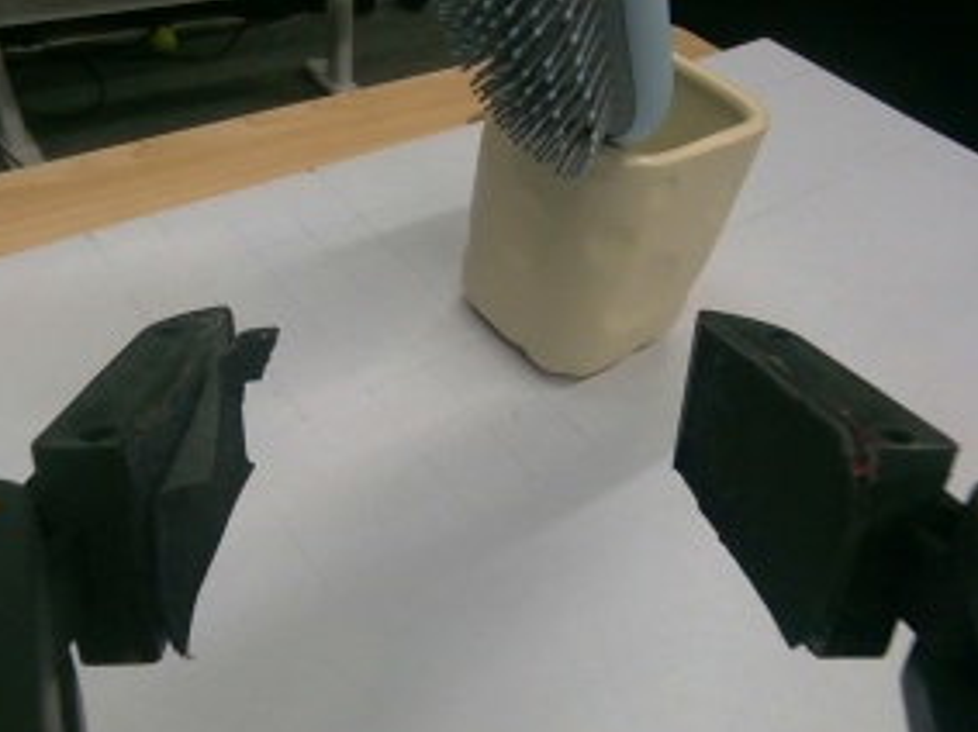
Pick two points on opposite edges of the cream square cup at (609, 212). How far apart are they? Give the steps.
True size ≈ 10.0 cm
Edges: (482, 148), (707, 261)
Apparent size = √((707 − 482)² + (261 − 148)²) = 252 px
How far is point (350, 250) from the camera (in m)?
0.366
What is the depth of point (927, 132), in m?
0.508
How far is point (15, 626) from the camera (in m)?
0.058
